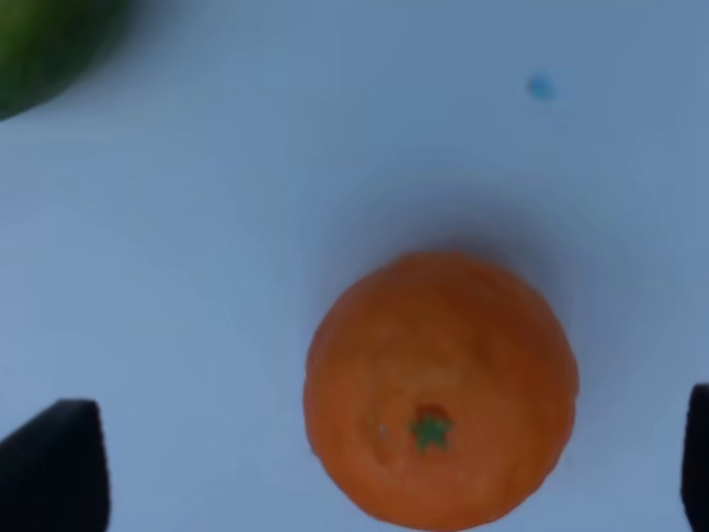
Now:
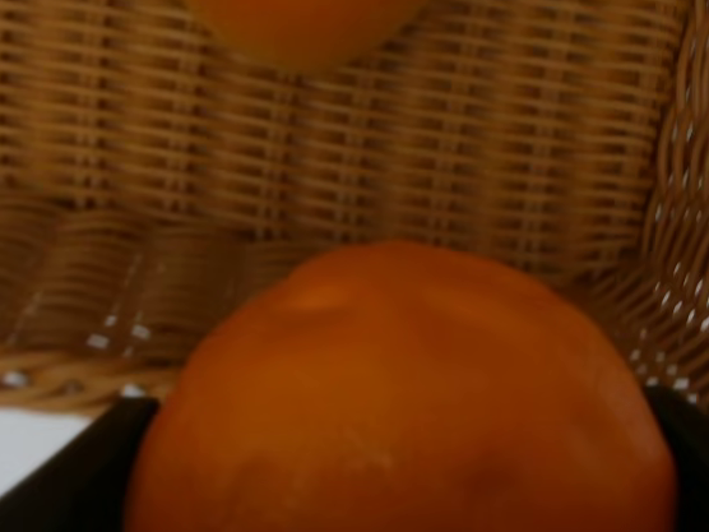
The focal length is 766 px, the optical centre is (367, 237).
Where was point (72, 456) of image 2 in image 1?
on the gripper
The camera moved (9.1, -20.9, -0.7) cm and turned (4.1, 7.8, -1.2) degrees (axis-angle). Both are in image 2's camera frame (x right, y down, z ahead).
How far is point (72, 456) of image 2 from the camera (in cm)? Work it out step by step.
In image 1: it moves with the camera, so can't triangulate
Estimated depth ~ 10.2 cm
